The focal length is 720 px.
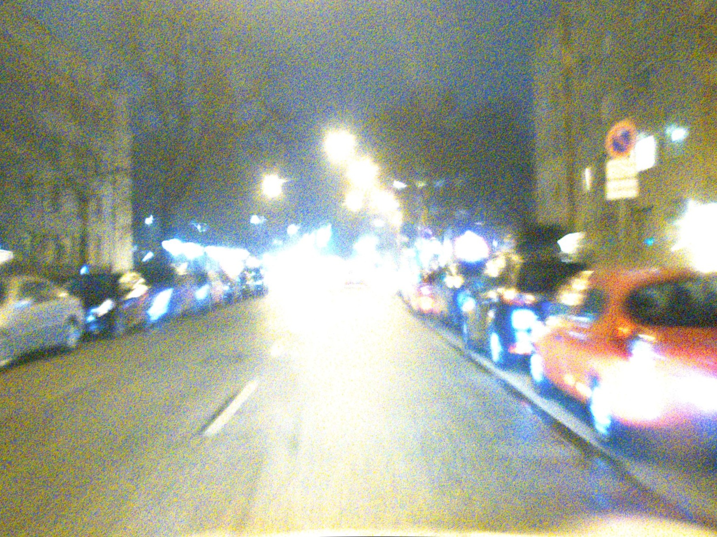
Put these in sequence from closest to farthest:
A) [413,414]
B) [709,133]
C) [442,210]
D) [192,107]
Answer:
[413,414]
[709,133]
[442,210]
[192,107]

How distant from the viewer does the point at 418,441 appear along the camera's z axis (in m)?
6.71

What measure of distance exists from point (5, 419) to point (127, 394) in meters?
1.67

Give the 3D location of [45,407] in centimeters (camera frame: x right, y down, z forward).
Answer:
(-337, 144, 790)

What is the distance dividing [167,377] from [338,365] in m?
2.73

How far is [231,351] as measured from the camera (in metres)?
12.7

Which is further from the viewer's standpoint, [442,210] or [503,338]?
[442,210]

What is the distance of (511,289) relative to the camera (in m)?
10.4

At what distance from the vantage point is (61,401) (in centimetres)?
836

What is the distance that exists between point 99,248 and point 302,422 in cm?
5028

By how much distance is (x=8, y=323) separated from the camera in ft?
36.8

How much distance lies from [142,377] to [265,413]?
321cm

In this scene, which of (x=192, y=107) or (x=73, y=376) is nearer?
(x=73, y=376)

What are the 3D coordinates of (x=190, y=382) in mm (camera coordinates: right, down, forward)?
(-2216, 1436, 9639)

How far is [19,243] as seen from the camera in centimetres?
4063

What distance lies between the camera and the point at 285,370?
10.7m

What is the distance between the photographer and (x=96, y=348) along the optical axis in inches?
564

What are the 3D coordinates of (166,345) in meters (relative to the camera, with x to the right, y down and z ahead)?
(-3.74, 1.43, 14.22)

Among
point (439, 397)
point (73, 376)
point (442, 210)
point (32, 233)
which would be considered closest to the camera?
point (439, 397)

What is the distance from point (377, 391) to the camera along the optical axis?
8.96m

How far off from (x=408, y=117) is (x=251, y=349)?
55068 millimetres

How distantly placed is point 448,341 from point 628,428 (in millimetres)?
9694

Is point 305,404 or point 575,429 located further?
point 305,404
